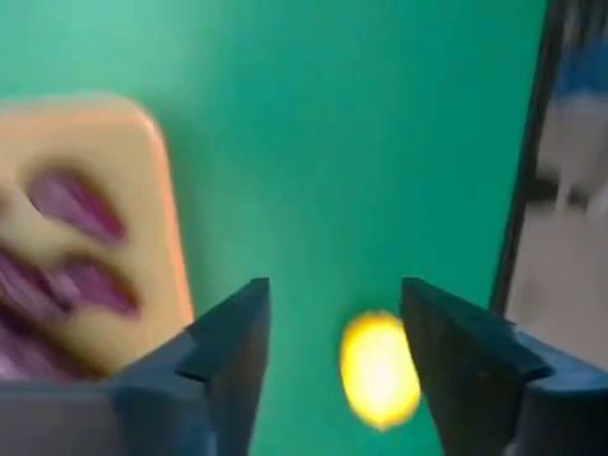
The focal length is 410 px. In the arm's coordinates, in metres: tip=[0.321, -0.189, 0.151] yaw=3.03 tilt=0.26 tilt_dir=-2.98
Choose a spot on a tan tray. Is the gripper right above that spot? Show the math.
Tan tray: pixel (162, 166)
Where the gripper would land: (255, 198)
Gap right in the image ≈ -0.051 m
Gap up in the image ≈ 0.020 m
Image right, in the arm's axes = (cos(yaw), sin(yaw)) = (cos(3.03), sin(3.03)) = (-0.994, 0.111)
Image up, in the arm's axes = (-sin(yaw), cos(yaw)) = (-0.111, -0.994)
Move = gap right × image right + gap up × image up = -0.051 × (-0.994, 0.111) + 0.020 × (-0.111, -0.994) = (0.048, -0.026) m
Target = tip + move = (0.321, -0.189) + (0.048, -0.026) = (0.369, -0.215) m
Length of the move = √(0.048² + (-0.026)²) = 0.055 m
Lined up (within 0.02 m)? 0.055 ≥ 0.02, so no
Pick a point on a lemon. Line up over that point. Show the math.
Lemon: pixel (378, 371)
Where the gripper would land: (255, 198)
Gap right in the image ≈ 0.066 m
Gap up in the image ≈ -0.103 m
Image right, in the arm's axes = (cos(yaw), sin(yaw)) = (cos(3.03), sin(3.03)) = (-0.994, 0.111)
Image up, in the arm's axes = (-sin(yaw), cos(yaw)) = (-0.111, -0.994)
Move = gap right × image right + gap up × image up = 0.066 × (-0.994, 0.111) + (-0.103) × (-0.111, -0.994) = (-0.054, 0.110) m
Target = tip + move = (0.321, -0.189) + (-0.054, 0.110) = (0.267, -0.079) m
Length of the move = √((-0.054)² + 0.110²) = 0.123 m
Lined up before moving (within 0.02 m)? 0.123 ≥ 0.02, so no
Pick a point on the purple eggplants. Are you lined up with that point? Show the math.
Purple eggplants: pixel (24, 280)
Where the gripper would land: (255, 198)
Gap right in the image ≈ -0.127 m
Gap up in the image ≈ -0.036 m
Image right, in the arm's axes = (cos(yaw), sin(yaw)) = (cos(3.03), sin(3.03)) = (-0.994, 0.111)
Image up, in the arm's axes = (-sin(yaw), cos(yaw)) = (-0.111, -0.994)
Move = gap right × image right + gap up × image up = -0.127 × (-0.994, 0.111) + (-0.036) × (-0.111, -0.994) = (0.130, 0.022) m
Target = tip + move = (0.321, -0.189) + (0.130, 0.022) = (0.451, -0.167) m
Length of the move = √(0.130² + 0.022²) = 0.132 m
Lined up (within 0.02 m)? 0.132 ≥ 0.02, so no
